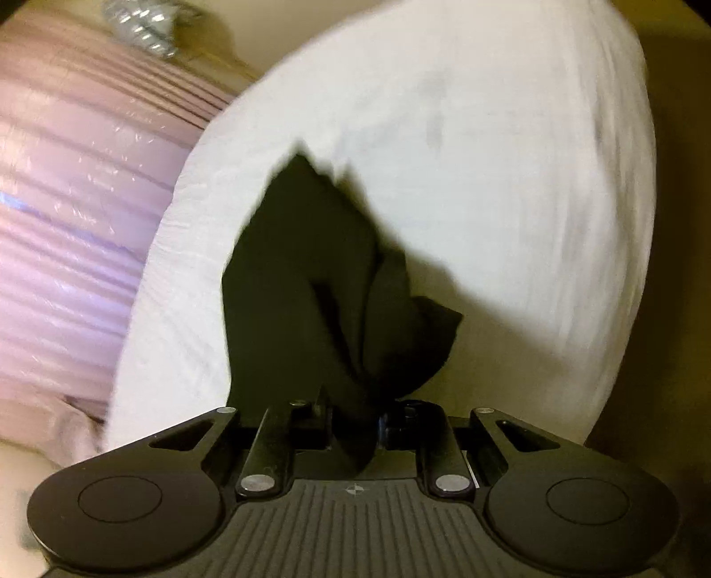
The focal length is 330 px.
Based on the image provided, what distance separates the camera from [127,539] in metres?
0.034

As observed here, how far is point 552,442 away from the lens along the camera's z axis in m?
0.061

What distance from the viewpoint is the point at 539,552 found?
0.034 metres

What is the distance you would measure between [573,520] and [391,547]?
1.31 inches

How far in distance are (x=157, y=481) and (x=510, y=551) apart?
6.6cm

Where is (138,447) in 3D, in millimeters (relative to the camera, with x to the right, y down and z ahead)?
(-49, 33, 60)

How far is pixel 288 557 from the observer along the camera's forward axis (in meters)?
0.039

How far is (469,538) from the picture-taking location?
0.041 m

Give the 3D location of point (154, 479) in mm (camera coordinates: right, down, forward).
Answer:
(-39, 35, 51)

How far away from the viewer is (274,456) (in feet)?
0.213

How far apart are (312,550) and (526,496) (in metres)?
0.040

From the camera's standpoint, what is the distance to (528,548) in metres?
0.036

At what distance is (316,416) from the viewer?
0.302 ft

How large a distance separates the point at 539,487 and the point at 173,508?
0.226 ft
